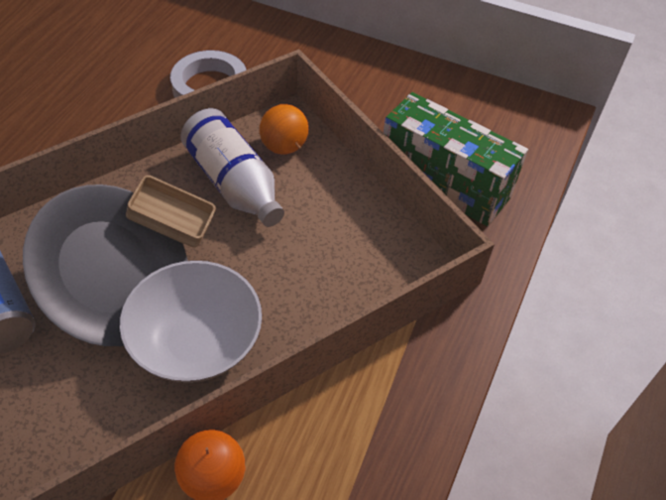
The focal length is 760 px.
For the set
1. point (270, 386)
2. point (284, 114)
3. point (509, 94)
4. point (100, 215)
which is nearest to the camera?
point (270, 386)

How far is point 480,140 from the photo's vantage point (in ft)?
3.048

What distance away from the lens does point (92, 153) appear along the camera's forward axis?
947 millimetres

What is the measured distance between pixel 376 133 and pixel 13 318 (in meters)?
0.476

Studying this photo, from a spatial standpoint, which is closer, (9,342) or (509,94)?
(9,342)

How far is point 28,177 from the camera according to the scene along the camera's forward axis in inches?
35.92

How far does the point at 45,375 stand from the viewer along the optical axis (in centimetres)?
80.3

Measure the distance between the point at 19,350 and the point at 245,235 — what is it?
0.958 feet

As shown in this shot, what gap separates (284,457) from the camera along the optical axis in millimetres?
766

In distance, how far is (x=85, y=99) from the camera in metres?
1.074

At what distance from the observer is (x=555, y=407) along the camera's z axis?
175.7 cm

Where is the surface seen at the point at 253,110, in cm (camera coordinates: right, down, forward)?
(-11.2, -19.5, 106.6)

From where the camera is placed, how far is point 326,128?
1.056 metres

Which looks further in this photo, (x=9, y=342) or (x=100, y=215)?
(x=100, y=215)

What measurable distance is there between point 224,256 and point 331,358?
0.640 feet

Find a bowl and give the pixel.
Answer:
[190,320]

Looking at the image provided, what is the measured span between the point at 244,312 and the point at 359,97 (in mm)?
413

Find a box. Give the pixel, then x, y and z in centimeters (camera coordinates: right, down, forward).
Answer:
[457, 156], at (14.7, -11.1, 91.6)

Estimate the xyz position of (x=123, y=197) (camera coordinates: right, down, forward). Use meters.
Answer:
(-0.243, -0.060, 0.871)

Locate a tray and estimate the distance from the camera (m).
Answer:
(170, 211), 0.882 m
